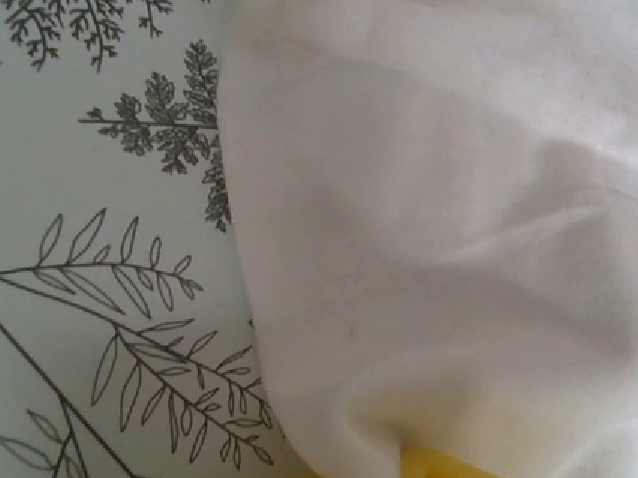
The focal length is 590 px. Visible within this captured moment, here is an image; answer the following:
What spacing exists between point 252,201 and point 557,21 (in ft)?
0.238

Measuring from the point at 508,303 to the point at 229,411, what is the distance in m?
0.051

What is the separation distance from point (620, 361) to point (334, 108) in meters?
0.070

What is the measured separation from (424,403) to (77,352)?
5.3 centimetres

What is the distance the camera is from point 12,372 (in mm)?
85

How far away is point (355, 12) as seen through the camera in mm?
103

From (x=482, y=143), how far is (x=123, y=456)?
0.078 m

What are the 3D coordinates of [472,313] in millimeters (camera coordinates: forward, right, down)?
(100, 27, 13)

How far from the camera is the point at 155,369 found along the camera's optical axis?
0.089 meters

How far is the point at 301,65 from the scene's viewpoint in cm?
10.0

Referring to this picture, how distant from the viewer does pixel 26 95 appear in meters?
0.091

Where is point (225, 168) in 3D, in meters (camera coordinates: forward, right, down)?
(0.096, -0.015, -0.011)

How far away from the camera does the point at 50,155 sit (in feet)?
0.296

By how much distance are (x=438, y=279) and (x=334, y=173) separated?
2.5 centimetres

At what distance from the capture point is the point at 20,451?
8.4cm

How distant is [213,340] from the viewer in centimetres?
9.2

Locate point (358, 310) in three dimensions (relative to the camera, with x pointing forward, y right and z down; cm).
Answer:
(9.6, 0.7, 1.2)

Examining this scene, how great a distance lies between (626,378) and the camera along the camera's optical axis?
102mm
